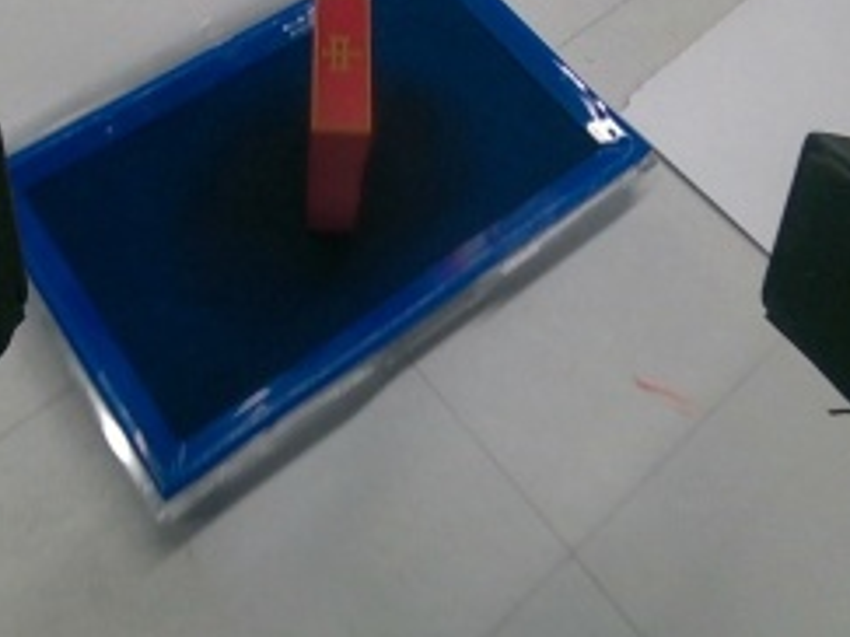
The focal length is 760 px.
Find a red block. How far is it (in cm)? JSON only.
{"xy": [341, 106], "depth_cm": 12.9}
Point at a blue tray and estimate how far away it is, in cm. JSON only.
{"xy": [110, 162], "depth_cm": 17.1}
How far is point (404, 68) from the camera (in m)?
0.186
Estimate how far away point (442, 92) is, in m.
0.184
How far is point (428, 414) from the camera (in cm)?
16.5
